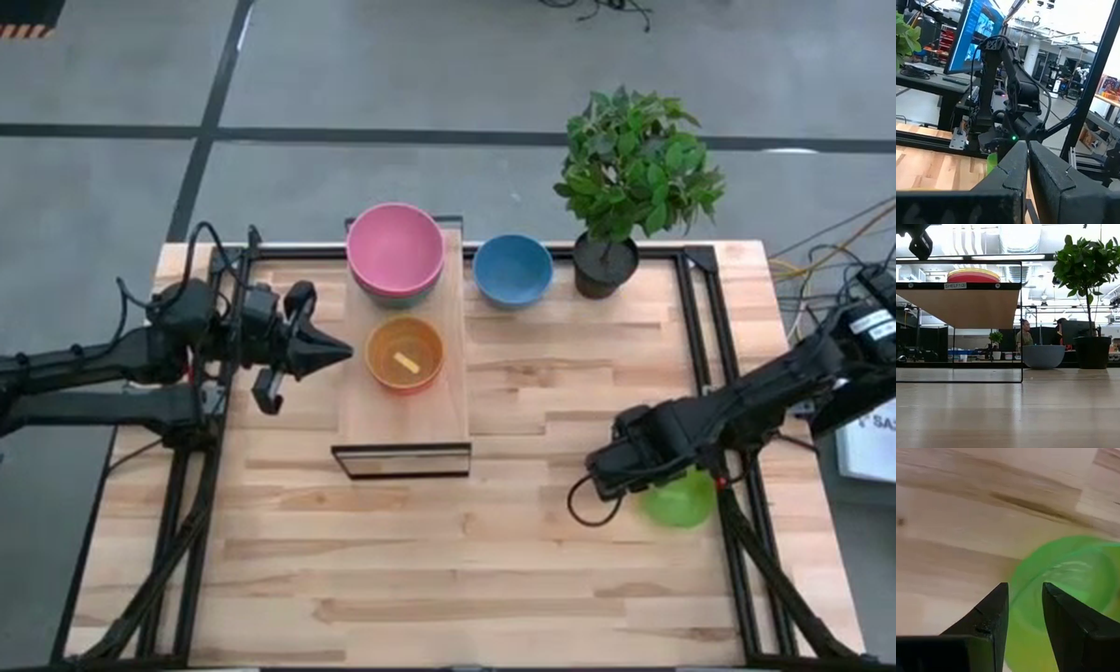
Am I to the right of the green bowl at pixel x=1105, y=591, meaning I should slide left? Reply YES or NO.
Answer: NO
